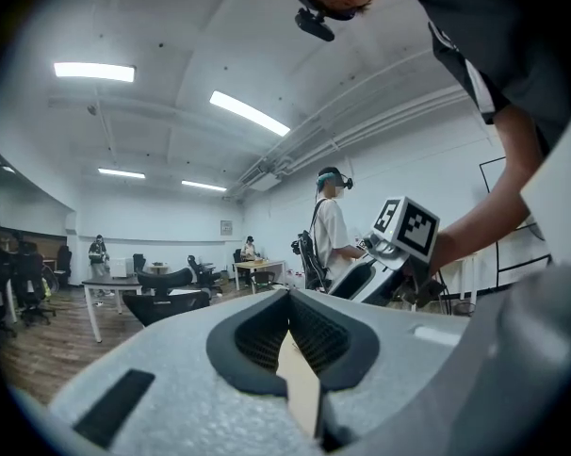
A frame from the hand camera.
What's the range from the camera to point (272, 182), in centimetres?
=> 376.2 centimetres.
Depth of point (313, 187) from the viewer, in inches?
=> 126.6 inches.
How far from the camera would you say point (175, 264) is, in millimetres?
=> 3830 millimetres.
